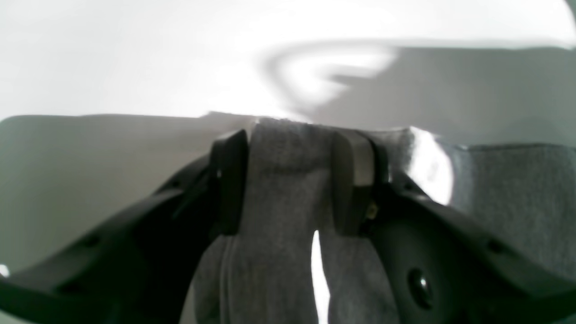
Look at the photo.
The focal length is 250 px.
Question: Is it the case that the point at (286, 262) is closer to the camera than the point at (481, 27)?
A: No
B: Yes
Answer: B

Question: How far away from the viewer does the point at (442, 18) sit?
A: 5.0 inches
B: 2.7 inches
Answer: A

Question: Say the depth of the point at (339, 307).
A: 8.8 inches
B: 4.1 inches
C: 6.0 inches
D: 12.9 inches
Answer: B

Question: Could you work out the distance between the point at (540, 66) and the point at (442, 18)?
A: 2.2 inches
B: 0.7 inches
C: 1.2 inches
D: 0.4 inches
Answer: A

Question: The point at (93, 45) is how far from the camera?
A: 8.2 inches
B: 5.3 inches
C: 3.4 inches
Answer: B

Question: How far back from the lens is the point at (554, 226)?
A: 4.2 inches
B: 18.8 inches
C: 8.9 inches
Answer: A

